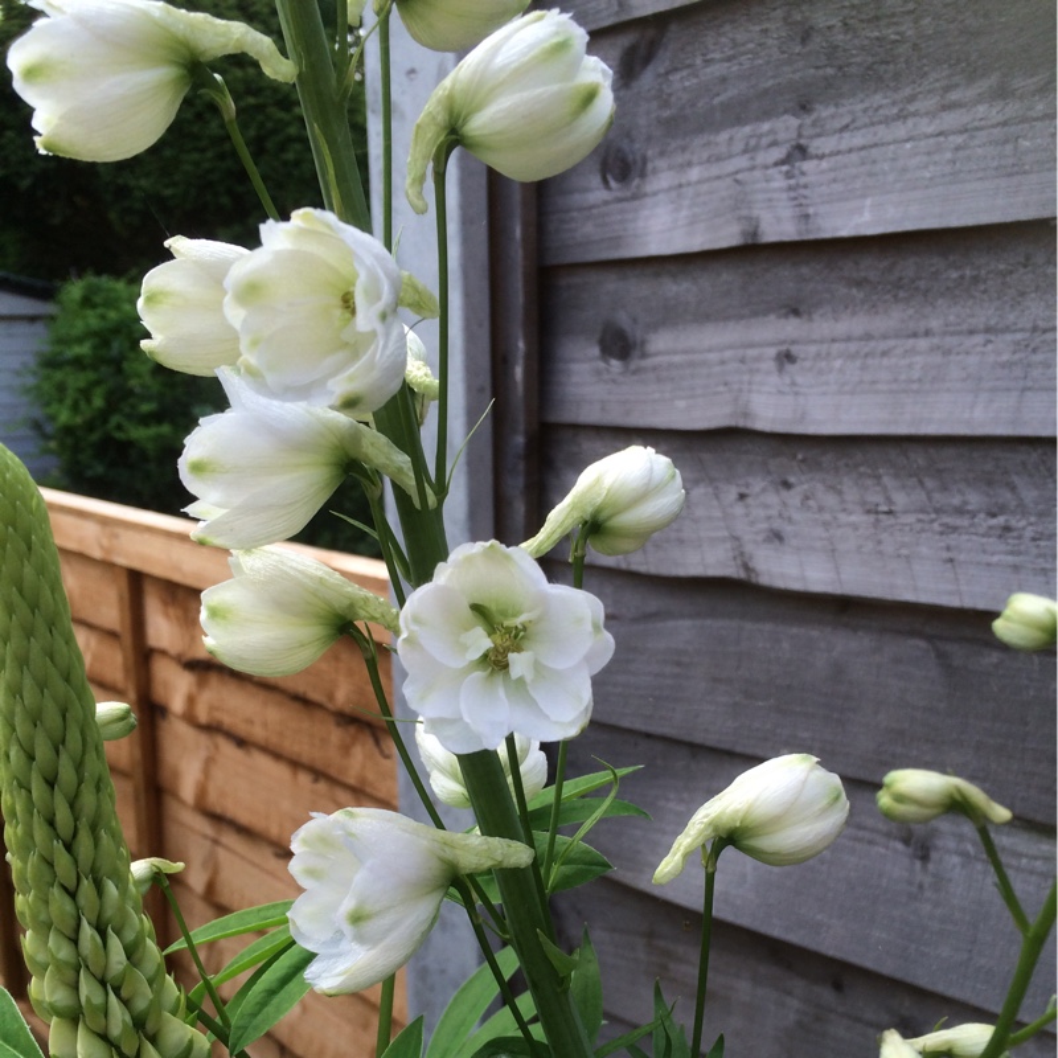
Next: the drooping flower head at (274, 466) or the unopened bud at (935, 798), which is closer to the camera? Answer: the drooping flower head
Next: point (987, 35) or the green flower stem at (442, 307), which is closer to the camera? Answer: the green flower stem at (442, 307)
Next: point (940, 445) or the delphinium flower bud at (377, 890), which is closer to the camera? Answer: the delphinium flower bud at (377, 890)
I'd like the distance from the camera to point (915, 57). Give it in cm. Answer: 46.6 cm
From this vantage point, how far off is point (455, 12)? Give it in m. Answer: 0.284 m
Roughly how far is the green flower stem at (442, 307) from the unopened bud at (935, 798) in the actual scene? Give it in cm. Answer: 16.1 cm
